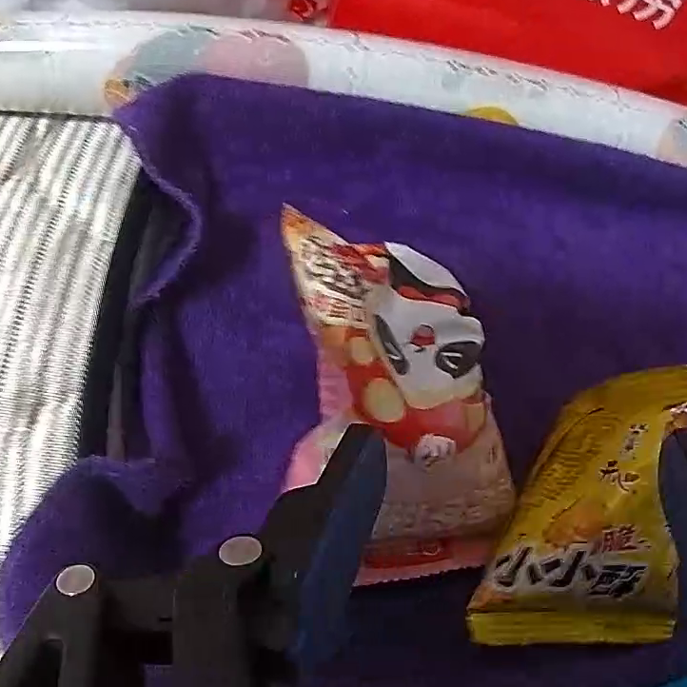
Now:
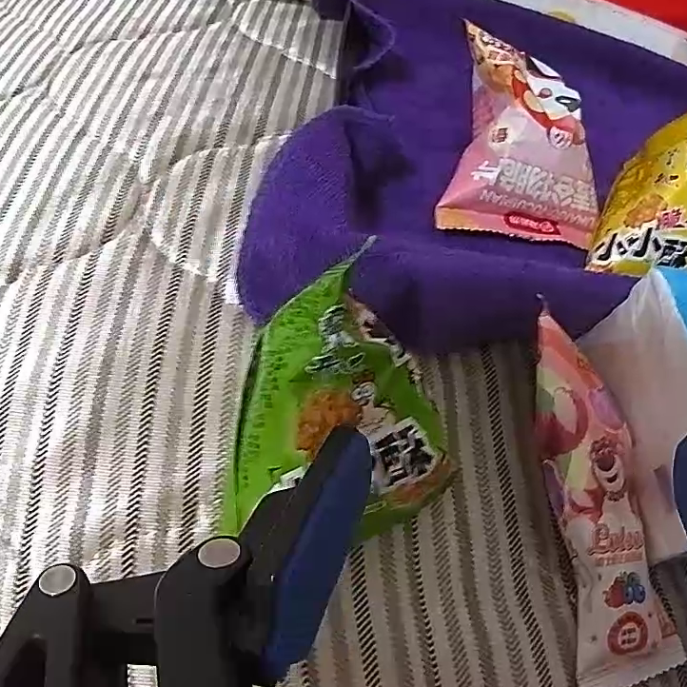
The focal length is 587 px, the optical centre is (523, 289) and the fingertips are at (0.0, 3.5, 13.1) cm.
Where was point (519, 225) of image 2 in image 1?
[382, 567]
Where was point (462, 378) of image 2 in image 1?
out of view
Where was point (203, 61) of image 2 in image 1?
out of view
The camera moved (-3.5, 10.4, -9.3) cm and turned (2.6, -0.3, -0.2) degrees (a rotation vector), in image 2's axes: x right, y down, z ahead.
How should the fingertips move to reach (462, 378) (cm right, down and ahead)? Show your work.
In image 1: out of view, so can't triangulate
Depth ≈ 19.3 cm
Right of the camera = (x − centre x) × depth ÷ focal length = (462 − 523) × 19.3 ÷ 587 = -2.0 cm
Down from the camera = (y − centre y) × depth ÷ focal length = (378 − 289) × 19.3 ÷ 587 = 2.9 cm
Offset = (right, down, depth) − fingertips = (-2.0, 2.9, 19.3) − (0.0, 3.5, 13.1) = (-2.0, -0.6, 6.2) cm
Between the fingers? no
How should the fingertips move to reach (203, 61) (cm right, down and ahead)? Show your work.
In image 1: out of view, so can't triangulate
Depth ≈ 23.4 cm
Right of the camera ≈ -15.2 cm
Down from the camera ≈ -10.9 cm
Offset = (right, down, depth) − fingertips = (-15.2, -10.9, 23.4) − (0.0, 3.5, 13.1) = (-15.2, -14.4, 10.3) cm
Between the fingers? no
